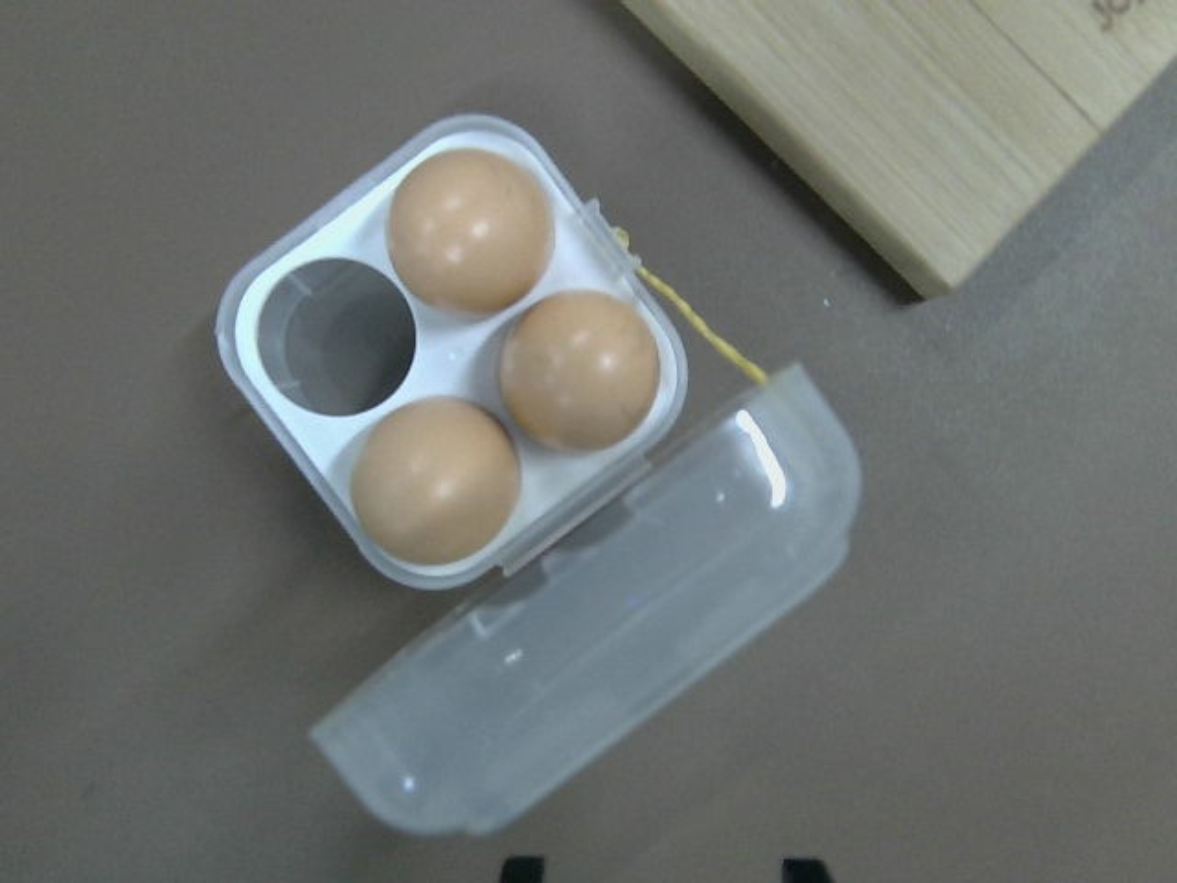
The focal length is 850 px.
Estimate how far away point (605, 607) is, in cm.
12.4
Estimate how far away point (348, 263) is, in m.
0.232
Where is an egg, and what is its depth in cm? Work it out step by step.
Location: (471, 238)
Edges: (388, 230), (552, 230)
Size in pixels = 552 - 388 = 164 px
Physical size: about 4.1 cm
Depth = focal length * physical size / size in pixels = 850 * 4.1 / 164 = 21.2 cm
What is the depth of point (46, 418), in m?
0.257
